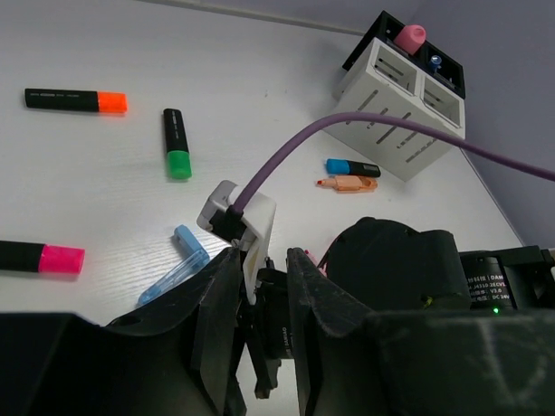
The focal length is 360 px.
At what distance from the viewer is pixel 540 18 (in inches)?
26.61

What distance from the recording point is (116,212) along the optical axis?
1.235 ft

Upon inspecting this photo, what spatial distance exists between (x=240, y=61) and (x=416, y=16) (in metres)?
0.553

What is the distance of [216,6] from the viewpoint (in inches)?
25.31

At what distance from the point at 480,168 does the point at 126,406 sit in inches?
35.67

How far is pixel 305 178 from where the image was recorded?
1.726 ft

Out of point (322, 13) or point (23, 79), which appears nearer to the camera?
point (23, 79)

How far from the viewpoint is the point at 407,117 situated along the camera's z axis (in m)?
0.533

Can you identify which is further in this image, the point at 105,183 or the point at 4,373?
the point at 105,183

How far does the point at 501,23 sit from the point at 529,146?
26.0 cm

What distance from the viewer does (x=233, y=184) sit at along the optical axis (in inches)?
9.64

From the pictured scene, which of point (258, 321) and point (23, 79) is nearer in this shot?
point (258, 321)

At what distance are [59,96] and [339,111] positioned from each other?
15.07 inches

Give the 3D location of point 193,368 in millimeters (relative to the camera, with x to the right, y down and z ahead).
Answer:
(-17, 33, 72)

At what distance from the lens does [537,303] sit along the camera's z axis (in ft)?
0.707

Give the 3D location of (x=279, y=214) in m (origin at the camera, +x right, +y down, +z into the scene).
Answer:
(0.002, 0.009, 0.474)

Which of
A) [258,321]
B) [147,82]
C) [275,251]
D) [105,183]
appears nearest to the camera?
[258,321]

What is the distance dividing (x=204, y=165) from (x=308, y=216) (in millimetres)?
157

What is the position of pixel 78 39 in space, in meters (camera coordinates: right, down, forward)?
(-0.262, -0.222, 0.463)

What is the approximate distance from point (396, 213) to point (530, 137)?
0.379 metres

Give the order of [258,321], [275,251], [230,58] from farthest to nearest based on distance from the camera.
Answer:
1. [230,58]
2. [275,251]
3. [258,321]

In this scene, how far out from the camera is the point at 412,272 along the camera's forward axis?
17.5cm

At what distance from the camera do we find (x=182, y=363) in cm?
6.4
